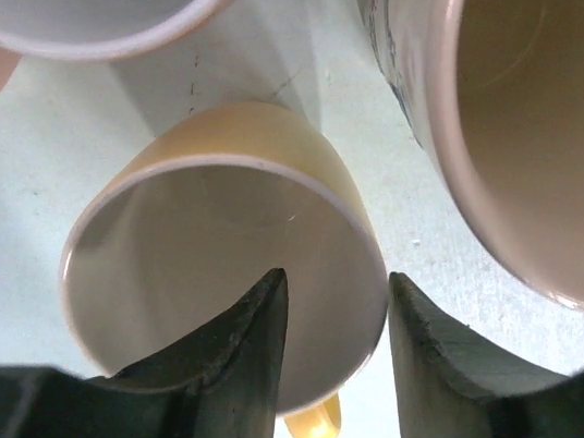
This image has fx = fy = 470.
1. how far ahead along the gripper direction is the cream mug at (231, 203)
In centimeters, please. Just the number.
5.5
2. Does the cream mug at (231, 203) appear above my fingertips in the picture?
yes
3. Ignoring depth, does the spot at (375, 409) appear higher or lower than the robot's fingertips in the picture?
lower
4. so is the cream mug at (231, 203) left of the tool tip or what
yes
